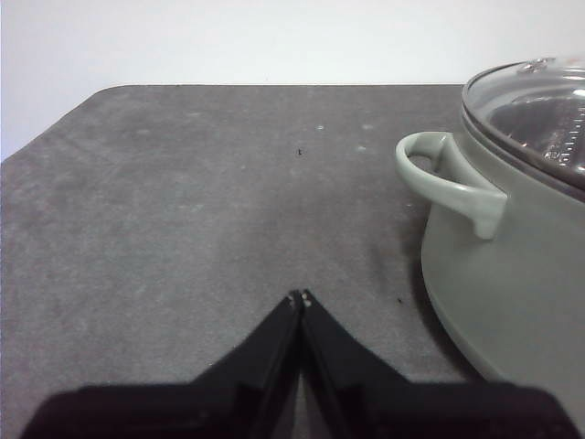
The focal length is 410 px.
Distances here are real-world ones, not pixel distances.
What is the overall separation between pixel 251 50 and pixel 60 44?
0.33 metres

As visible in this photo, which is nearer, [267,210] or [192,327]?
[192,327]

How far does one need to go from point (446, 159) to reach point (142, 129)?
1.529 ft

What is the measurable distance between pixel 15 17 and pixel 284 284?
709mm

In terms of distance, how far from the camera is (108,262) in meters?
0.34

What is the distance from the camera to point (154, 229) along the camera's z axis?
0.38 m

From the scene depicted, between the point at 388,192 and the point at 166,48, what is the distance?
0.51 metres

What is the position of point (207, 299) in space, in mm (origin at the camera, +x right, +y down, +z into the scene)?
(-67, 57, 300)

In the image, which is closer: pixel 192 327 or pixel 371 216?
pixel 192 327

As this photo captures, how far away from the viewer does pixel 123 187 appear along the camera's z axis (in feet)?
1.44

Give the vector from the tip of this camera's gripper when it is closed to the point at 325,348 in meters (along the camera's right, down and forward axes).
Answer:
(0.006, 0.002, -0.041)

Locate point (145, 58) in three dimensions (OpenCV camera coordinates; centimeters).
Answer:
(-26.7, -28.2, 72.7)

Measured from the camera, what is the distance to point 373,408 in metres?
0.05

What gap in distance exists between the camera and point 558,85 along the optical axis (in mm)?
287

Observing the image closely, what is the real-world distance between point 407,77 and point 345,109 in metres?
0.18

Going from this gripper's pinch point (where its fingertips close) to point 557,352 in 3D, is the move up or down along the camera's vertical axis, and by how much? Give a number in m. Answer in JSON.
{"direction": "down", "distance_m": 0.029}

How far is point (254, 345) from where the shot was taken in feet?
0.31

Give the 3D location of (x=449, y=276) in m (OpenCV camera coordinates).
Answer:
(0.083, 0.031, 0.231)

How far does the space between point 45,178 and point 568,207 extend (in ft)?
1.58

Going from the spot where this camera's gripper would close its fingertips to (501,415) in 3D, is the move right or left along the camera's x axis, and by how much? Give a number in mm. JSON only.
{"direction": "right", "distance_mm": 25}

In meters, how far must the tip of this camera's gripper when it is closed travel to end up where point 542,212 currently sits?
0.11

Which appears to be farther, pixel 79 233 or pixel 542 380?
pixel 79 233

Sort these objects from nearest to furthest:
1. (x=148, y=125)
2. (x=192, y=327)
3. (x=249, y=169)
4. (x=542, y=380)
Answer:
(x=542, y=380), (x=192, y=327), (x=249, y=169), (x=148, y=125)

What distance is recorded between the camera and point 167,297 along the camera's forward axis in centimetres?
30.2

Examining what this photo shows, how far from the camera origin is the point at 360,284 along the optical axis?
313 mm

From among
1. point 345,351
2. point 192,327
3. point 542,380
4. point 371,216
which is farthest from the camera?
point 371,216

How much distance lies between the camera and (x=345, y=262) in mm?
335
